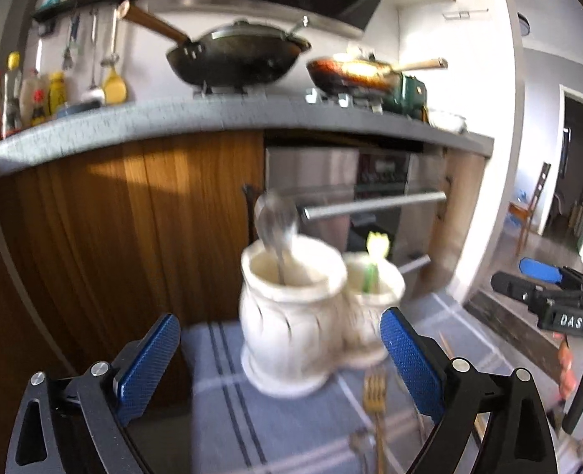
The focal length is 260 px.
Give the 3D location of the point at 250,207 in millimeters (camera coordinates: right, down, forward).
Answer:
(-64, -46, 402)

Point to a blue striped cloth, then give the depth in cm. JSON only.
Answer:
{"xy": [239, 426], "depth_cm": 20.6}

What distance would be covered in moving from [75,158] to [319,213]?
0.40 meters

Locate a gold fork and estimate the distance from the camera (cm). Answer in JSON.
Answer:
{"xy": [375, 396], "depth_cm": 24.3}

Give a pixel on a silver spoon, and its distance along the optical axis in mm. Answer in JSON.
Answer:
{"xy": [275, 221], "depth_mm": 223}

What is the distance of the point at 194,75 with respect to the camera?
0.48 metres

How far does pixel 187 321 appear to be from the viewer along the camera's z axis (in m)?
0.45

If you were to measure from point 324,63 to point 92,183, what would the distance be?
27.06 inches

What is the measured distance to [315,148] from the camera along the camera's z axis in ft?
1.46

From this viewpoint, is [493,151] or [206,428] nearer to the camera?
[206,428]

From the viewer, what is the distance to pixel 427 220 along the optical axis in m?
0.74

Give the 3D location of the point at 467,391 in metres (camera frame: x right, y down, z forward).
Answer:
(0.052, 0.044, 0.052)

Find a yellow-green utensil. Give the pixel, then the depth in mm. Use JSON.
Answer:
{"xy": [375, 254], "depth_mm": 283}

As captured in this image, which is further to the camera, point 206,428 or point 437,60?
point 437,60

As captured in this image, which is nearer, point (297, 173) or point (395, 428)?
point (395, 428)

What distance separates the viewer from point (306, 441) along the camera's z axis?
0.641 ft

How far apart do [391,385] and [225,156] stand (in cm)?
38.7

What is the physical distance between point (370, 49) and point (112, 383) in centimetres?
141.5

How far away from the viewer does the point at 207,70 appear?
0.46 metres

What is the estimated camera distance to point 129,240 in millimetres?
338

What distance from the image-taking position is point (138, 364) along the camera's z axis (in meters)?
0.07
